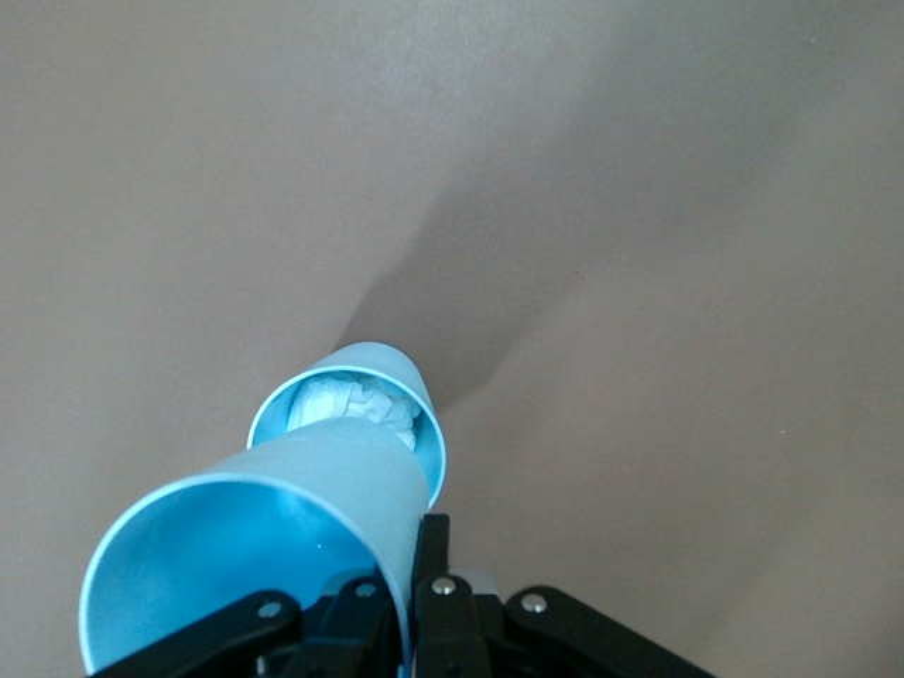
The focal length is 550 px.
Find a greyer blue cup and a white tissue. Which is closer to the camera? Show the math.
Greyer blue cup: pixel (325, 500), depth ~ 11.6 cm
White tissue: pixel (331, 396), depth ~ 20.0 cm
Comparison: 11.6 < 20.0
Closer to the camera: greyer blue cup
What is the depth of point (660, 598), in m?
0.32
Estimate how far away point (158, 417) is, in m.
0.28
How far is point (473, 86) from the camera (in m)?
0.25
